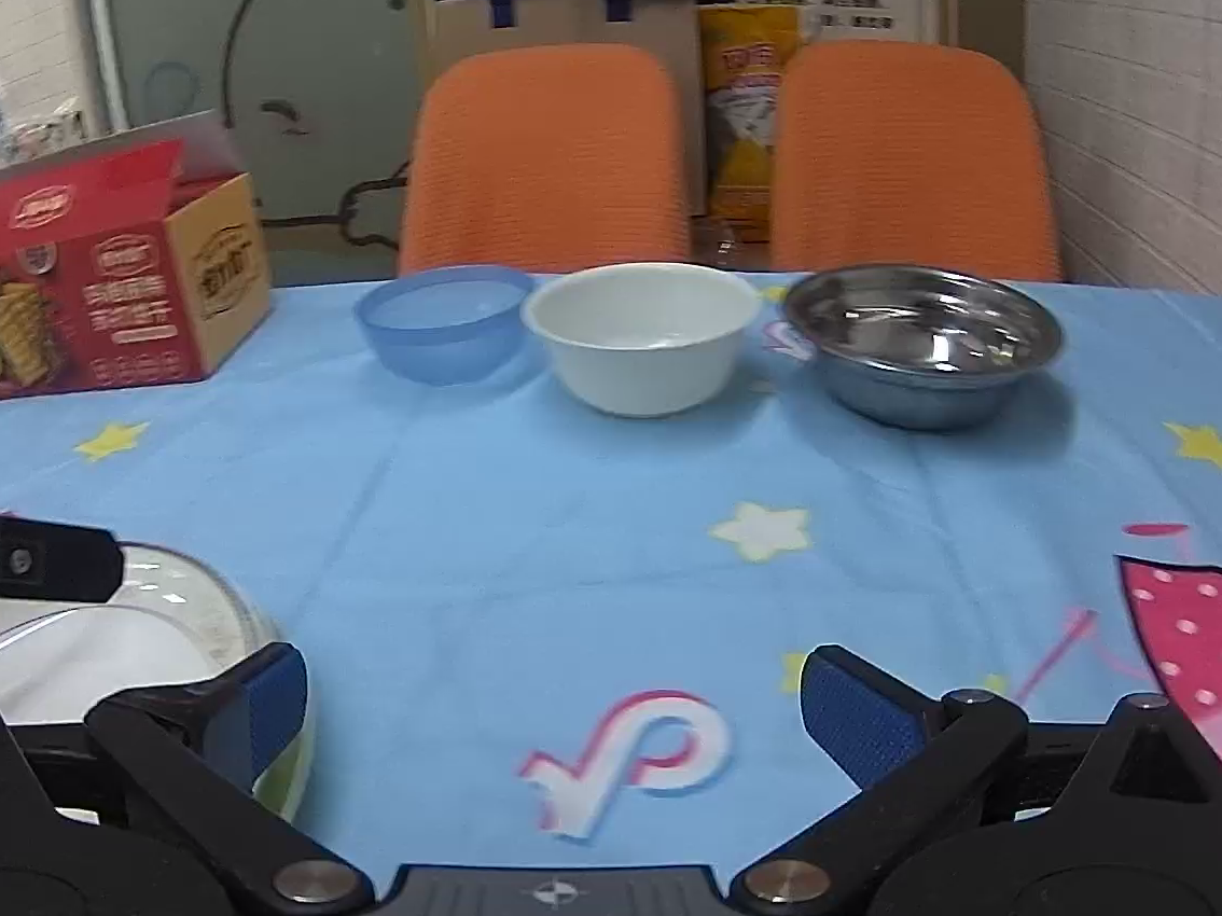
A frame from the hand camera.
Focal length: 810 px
To get the white speckled-rim plate at (176, 622) centred in the shot as soon as possible, should the camera turn right or left?
[a] right
[b] left
[b]
To slide the white speckled-rim plate at (176, 622) toward the centre of the photo, which side of it should you push on, right or left?
[a] left
[b] right
[a]
